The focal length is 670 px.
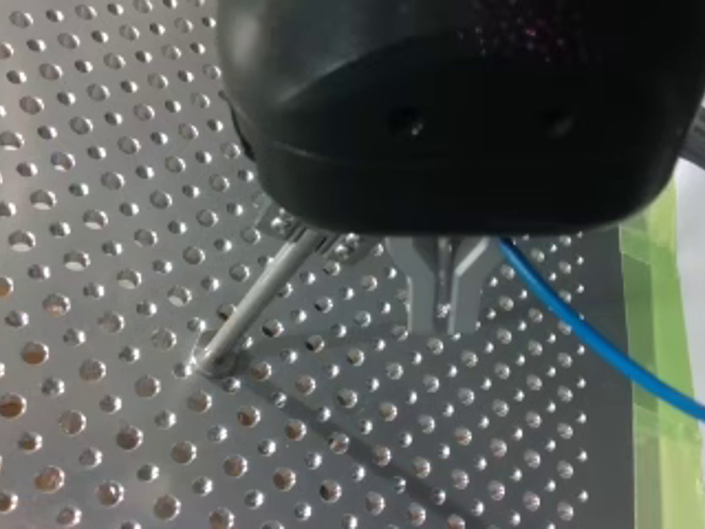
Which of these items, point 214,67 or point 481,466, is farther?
point 214,67

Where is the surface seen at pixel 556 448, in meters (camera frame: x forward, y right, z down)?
(0.327, 0.102, 0.092)

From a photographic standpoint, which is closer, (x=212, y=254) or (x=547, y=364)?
(x=212, y=254)

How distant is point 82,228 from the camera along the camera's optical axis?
27.5 cm

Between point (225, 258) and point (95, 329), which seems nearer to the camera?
point (95, 329)

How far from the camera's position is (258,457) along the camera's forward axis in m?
0.264

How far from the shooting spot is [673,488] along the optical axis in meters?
0.347

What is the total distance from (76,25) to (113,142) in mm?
62

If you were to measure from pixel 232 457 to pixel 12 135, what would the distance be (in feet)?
0.511

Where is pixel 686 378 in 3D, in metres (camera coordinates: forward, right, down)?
(0.389, 0.200, 0.068)

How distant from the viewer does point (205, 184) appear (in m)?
0.308

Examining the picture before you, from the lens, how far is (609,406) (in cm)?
35.4

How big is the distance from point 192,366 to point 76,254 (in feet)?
0.206

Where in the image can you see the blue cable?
(633,375)

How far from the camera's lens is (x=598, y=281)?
39.5cm

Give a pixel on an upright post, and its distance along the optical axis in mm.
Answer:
(252, 305), 225 mm

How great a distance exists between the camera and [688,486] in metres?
0.352

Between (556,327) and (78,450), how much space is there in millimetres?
245

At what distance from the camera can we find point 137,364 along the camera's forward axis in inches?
10.24
